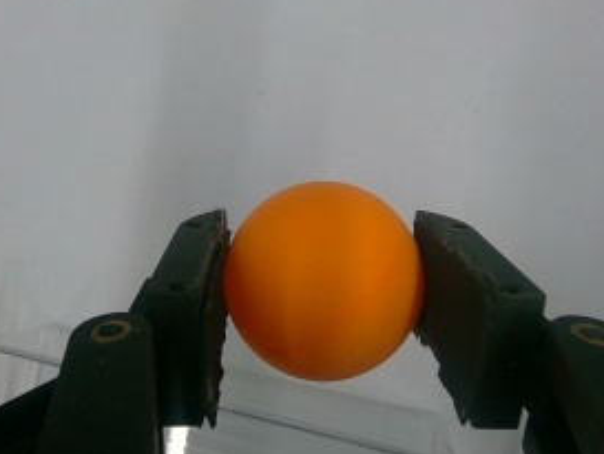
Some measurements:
* **nearer to lens (point 368,85 / point 299,308):** point 299,308
* **point 494,444 depth (from camera):** 26.1 centimeters
* **estimated depth of point 56,235:** 31.4 centimeters
* **point 344,87 depth (from camera):** 28.7 centimeters
